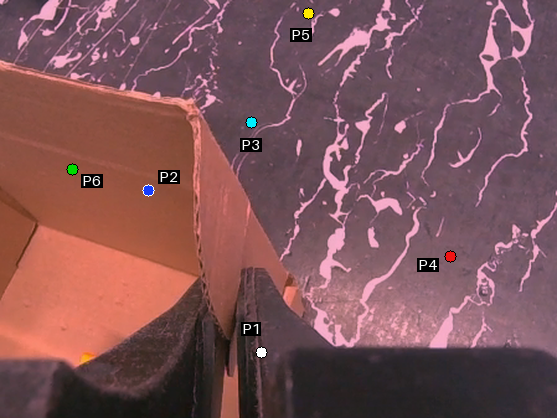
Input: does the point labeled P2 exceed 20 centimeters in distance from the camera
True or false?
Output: False.
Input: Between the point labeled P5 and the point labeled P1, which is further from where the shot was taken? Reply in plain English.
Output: That would be the point labeled P5.
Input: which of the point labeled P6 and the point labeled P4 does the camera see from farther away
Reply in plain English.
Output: It would be the point labeled P4.
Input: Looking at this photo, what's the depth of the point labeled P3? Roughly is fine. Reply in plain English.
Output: 30 centimeters from the camera.
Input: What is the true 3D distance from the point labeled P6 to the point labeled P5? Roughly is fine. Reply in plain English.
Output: They're about 20 centimeters apart.
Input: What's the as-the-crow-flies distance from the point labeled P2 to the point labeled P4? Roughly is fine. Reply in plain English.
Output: I'd say 16 centimeters.
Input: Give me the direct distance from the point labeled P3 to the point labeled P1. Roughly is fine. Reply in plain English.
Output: About 23 centimeters, straight-line.
